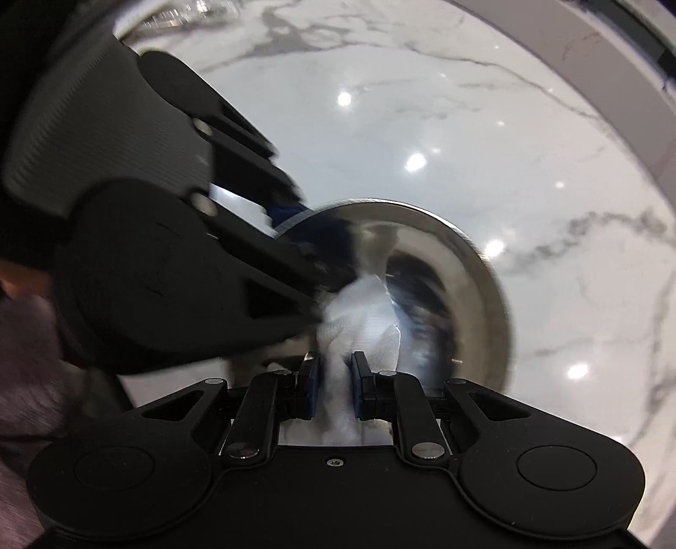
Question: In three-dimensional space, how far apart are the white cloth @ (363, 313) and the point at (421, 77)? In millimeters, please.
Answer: About 281 millimeters

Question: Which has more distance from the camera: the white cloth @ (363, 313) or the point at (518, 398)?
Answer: The point at (518, 398)

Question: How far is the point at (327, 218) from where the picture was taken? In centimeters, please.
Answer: About 14.5 centimeters

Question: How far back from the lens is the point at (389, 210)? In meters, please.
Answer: About 0.139 meters

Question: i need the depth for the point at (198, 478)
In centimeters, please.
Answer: About 4.3 centimeters

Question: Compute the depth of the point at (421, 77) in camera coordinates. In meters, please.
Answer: About 0.277 meters

